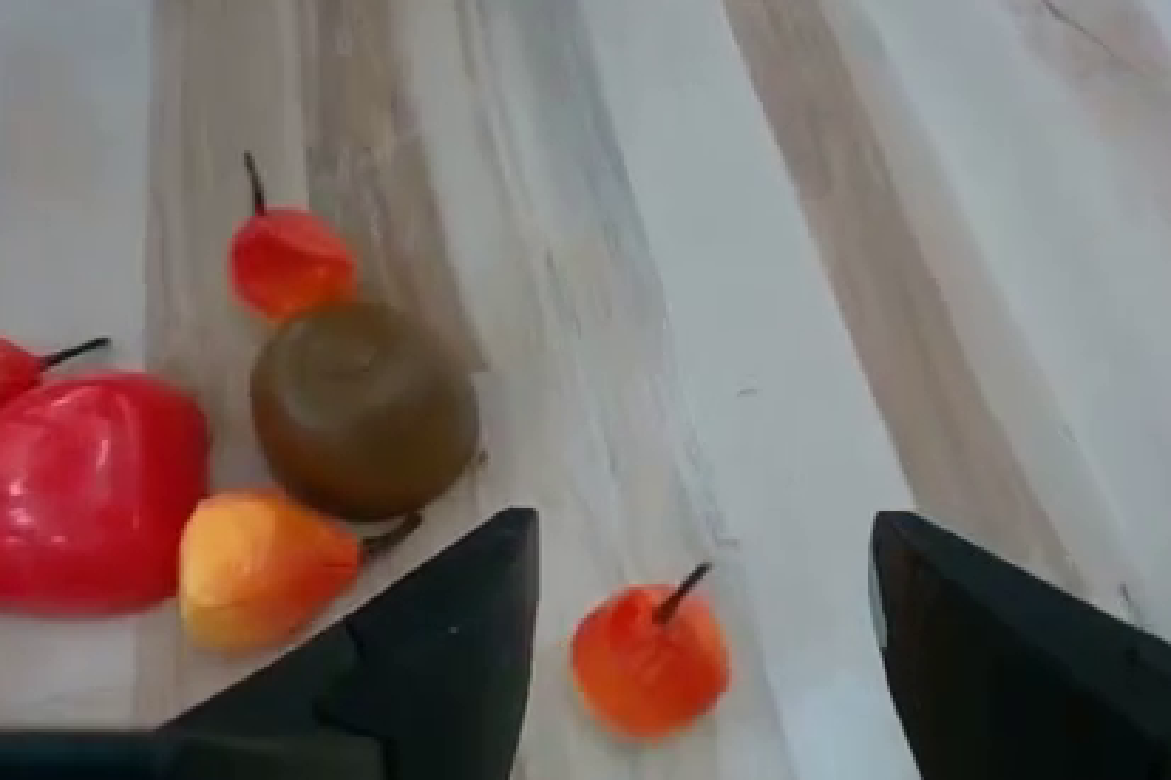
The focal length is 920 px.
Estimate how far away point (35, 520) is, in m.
0.189
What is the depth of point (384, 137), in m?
0.263
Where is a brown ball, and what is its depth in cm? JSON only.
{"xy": [367, 407], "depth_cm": 19.4}
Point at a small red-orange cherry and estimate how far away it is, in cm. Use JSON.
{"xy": [647, 662], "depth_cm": 17.1}
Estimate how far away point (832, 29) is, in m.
0.285
